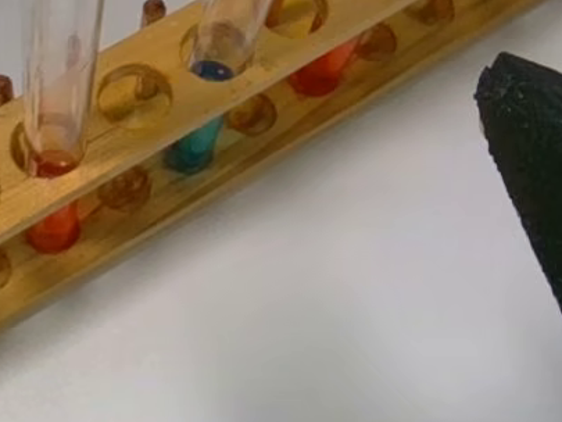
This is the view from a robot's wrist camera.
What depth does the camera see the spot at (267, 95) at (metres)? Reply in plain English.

From where the picture was taken, the spot at (267, 95) is about 0.361m away.

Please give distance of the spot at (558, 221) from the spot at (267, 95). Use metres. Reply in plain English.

The segment joining the spot at (558, 221) and the spot at (267, 95) has a length of 0.255m.

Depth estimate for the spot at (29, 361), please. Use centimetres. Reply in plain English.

The spot at (29, 361) has a depth from the camera of 31.8cm.

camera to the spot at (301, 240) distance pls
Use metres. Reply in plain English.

Measured from the camera, the spot at (301, 240) is 0.354m away.

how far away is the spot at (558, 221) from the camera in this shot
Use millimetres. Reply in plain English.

Along the camera's viewing axis, the spot at (558, 221) is 113mm out.

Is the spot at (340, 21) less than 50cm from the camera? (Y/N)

Y.

